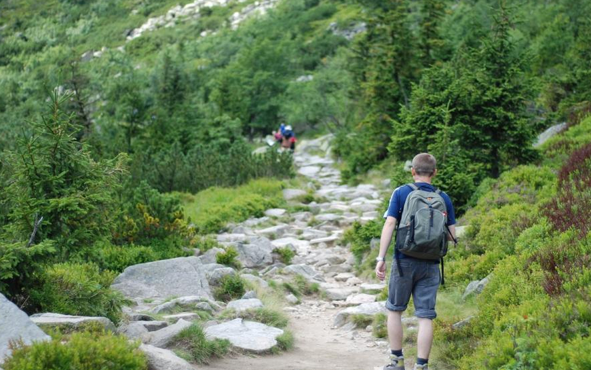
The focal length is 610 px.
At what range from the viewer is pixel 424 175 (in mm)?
5846

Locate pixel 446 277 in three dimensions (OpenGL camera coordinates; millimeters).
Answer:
(2109, -1292, -8526)

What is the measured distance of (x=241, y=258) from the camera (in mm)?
11831

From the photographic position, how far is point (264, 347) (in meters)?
7.03

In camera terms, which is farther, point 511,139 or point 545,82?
point 545,82

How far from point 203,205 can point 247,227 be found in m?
2.24

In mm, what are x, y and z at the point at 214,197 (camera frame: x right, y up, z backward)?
(-2337, -370, -17598)

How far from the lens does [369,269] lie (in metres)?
11.4

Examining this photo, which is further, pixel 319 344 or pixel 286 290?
pixel 286 290

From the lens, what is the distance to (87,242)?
24.2ft

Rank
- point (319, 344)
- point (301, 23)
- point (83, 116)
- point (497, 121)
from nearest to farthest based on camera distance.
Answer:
point (319, 344), point (497, 121), point (83, 116), point (301, 23)

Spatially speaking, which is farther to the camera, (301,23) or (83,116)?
(301,23)

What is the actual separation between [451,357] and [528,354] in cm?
154

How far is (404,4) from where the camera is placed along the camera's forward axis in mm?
21785

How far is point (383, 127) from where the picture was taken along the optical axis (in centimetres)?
2106

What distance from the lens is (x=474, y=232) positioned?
9363 mm

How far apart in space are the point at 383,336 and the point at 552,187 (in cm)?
405

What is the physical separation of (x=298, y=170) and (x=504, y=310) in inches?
791

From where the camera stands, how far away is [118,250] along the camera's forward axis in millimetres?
10518

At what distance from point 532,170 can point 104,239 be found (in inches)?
296

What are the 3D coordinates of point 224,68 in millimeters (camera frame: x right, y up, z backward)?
(-5491, 8945, -47284)

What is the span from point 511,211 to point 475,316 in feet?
10.8

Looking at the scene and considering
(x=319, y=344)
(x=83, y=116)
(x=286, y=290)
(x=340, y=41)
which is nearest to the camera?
(x=319, y=344)
